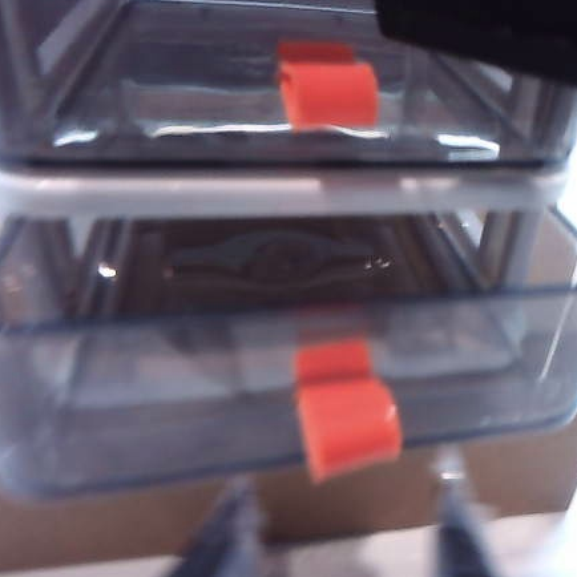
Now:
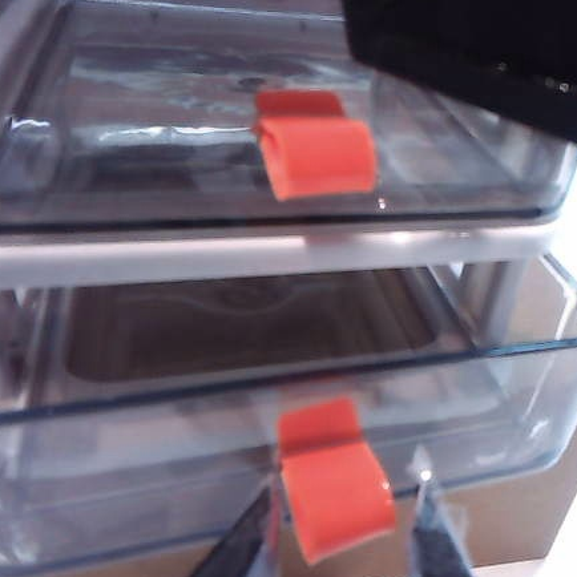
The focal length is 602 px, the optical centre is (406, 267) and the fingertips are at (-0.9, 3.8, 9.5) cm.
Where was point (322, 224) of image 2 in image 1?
[338, 168]
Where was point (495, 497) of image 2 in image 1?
[515, 453]
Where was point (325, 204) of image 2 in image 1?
[341, 150]
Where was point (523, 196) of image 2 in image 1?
[529, 149]
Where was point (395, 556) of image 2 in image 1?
[421, 506]
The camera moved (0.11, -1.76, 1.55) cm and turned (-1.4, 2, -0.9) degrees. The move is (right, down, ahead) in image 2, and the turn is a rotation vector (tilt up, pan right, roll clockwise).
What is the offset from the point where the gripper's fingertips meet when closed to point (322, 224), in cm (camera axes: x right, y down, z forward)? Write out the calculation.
In image 1: (338, 168)
Lens distortion: small
Without the rotation = (338, 168) rotated by (1.4, -2, 0.9) degrees = (318, 151)
Shift in y = 151 − 224 = -73 px
Pixels from centre = 151 − 267 = -116 px
Depth = (focal length × move down − pixels from centre × move ahead) / shift = (602 × (-1.76) − (-116) × 1.55) / (-73) = (-1059.52 − (-179.8)) / (-73) = -879.72 / (-73) = 12.1 cm
Right of the camera = (x − centre x) × depth / focal length = (322 − 406) × 12.1 / 602 = -1.7 cm
Down from the camera = (y − centre y) × depth / focal length = (224 − 267) × 12.1 / 602 = -0.9 cm
From the fingertips = (right, down, depth) − fingertips = (-1.7, -0.9, 12.1) − (-0.9, 3.8, 9.5) = (-0.8, -4.7, 2.6) cm
If I closed now, would that point be between the fingertips? no
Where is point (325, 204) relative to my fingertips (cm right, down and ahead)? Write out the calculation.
In image 1: (341, 150)
Lens distortion: small
Without the rotation = (341, 150) rotated by (1.4, -2, 0.9) degrees = (321, 133)
Shift in y = 133 − 204 = -71 px
Pixels from centre = 133 − 267 = -134 px
Depth = (focal length × move down − pixels from centre × move ahead) / shift = (602 × (-1.76) − (-134) × 1.55) / (-71) = (-1059.52 − (-207.7)) / (-71) = -851.82 / (-71) = 12.0 cm
Right of the camera = (x − centre x) × depth / focal length = (325 − 406) × 12.0 / 602 = -1.6 cm
Down from the camera = (y − centre y) × depth / focal length = (204 − 267) × 12.0 / 602 = -1.3 cm
From the fingertips = (right, down, depth) − fingertips = (-1.6, -1.3, 12.0) − (-0.9, 3.8, 9.5) = (-0.7, -5.1, 2.5) cm
If I closed now, would that point be between the fingertips? no
